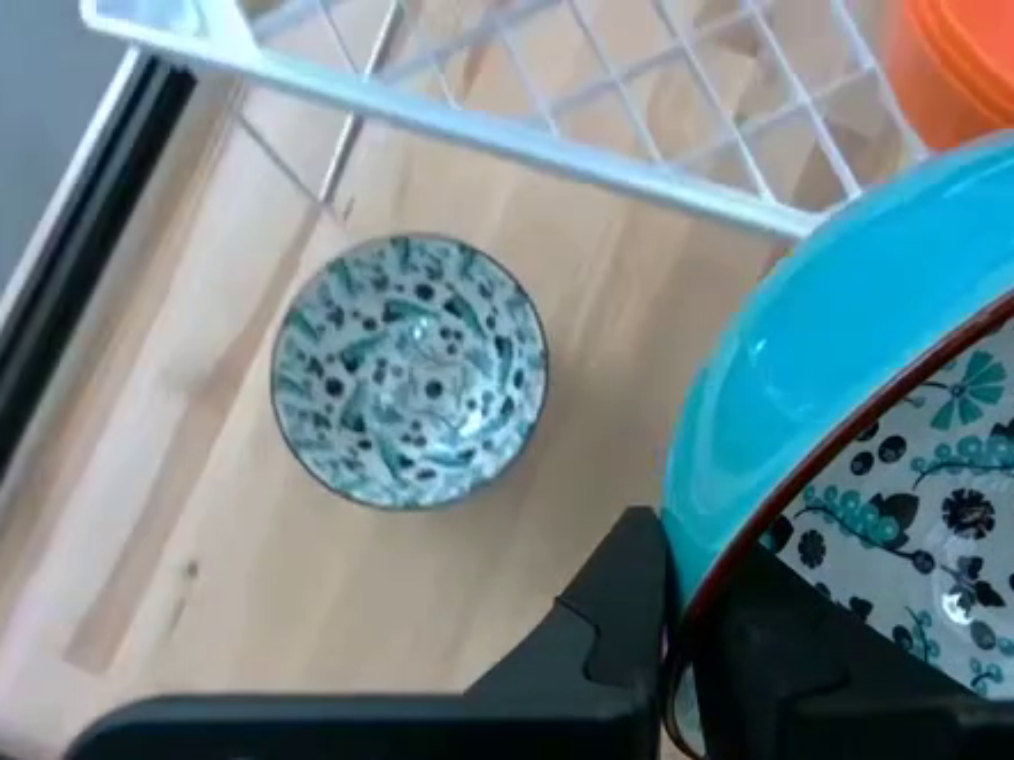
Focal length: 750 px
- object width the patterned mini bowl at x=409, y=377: 12.0 cm
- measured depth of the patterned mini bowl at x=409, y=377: 36.6 cm
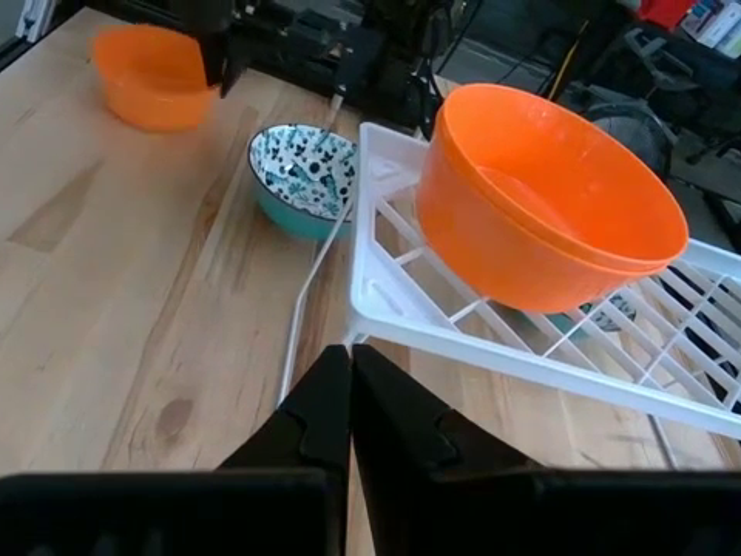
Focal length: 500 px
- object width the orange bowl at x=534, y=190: 10.0 cm
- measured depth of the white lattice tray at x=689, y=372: 23.7 cm
